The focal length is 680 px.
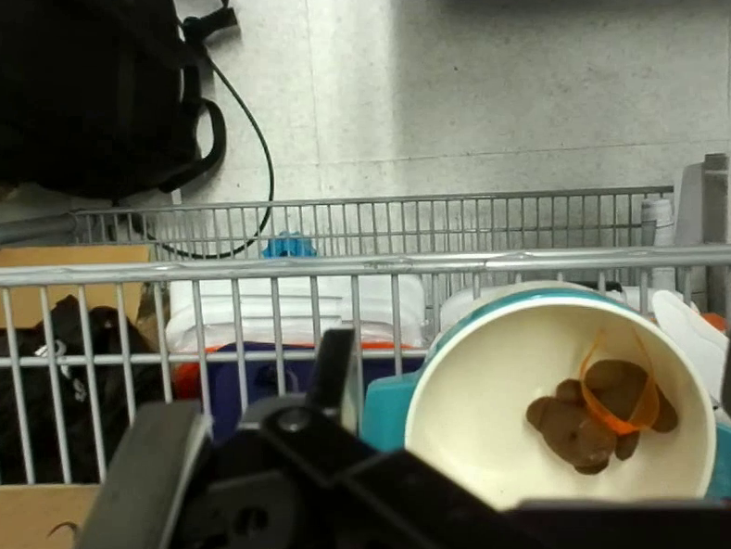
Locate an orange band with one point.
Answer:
[618,425]

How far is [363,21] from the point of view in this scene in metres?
1.011

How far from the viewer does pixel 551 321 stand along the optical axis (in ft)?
0.943

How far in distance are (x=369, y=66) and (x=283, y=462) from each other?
3.189 ft

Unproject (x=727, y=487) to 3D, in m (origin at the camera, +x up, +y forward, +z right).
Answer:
(-0.085, 0.261, 0.145)

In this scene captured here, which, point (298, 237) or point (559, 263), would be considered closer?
point (559, 263)

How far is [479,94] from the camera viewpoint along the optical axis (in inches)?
39.26

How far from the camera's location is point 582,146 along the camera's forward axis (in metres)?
0.984

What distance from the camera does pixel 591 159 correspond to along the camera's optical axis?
3.230ft

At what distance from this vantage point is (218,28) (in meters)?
1.001

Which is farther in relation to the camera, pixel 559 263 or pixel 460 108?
pixel 460 108

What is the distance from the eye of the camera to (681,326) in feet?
1.007

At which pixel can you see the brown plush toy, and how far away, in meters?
(568, 434), 0.298 meters

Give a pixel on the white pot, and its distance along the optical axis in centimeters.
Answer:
(470, 411), 30.5 centimeters

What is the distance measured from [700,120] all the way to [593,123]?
154mm

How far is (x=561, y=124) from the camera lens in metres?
0.984

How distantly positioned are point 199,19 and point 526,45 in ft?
1.549

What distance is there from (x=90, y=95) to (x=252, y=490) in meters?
0.804

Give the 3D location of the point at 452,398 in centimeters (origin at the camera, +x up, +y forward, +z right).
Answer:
(-5.5, 30.0, 3.9)

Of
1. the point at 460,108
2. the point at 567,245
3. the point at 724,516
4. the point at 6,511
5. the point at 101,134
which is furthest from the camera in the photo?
the point at 460,108

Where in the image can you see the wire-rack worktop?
(247, 268)
